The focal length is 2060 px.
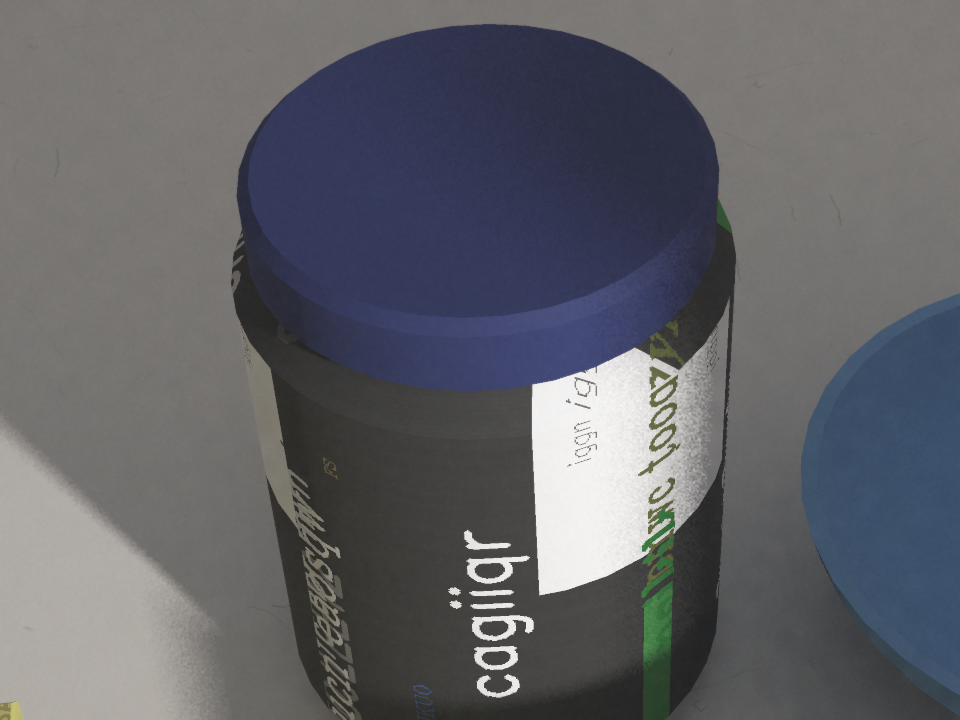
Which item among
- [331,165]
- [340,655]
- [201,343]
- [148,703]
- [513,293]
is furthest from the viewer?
[201,343]

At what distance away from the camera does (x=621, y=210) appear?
31.1cm

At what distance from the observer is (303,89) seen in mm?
337

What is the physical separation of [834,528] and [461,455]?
10.2 centimetres

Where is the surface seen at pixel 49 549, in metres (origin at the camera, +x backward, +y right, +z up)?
(-0.422, -0.088, -0.039)

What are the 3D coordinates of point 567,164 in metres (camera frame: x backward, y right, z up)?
(-0.320, 0.014, 0.030)

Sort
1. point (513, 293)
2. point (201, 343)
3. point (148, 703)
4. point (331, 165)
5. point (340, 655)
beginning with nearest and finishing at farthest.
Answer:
point (513, 293), point (331, 165), point (340, 655), point (148, 703), point (201, 343)

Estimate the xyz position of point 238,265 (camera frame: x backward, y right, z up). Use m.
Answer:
(-0.335, -0.039, 0.015)

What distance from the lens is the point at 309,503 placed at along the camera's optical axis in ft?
1.10

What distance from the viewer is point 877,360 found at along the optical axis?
0.40 metres

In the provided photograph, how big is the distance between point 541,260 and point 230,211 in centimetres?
20.3

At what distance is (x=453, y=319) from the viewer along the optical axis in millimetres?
297

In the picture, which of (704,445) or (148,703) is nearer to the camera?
(704,445)

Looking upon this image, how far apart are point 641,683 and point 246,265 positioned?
10.2 centimetres

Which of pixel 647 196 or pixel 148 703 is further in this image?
pixel 148 703

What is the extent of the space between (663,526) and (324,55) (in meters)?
0.24

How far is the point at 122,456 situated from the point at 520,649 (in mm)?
130

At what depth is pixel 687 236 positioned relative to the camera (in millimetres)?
308

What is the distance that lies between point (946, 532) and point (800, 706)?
50mm

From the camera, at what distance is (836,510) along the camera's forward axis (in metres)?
0.39

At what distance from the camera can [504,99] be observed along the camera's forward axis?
0.33m

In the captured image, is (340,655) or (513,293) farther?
(340,655)

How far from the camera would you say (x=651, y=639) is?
35.7 centimetres
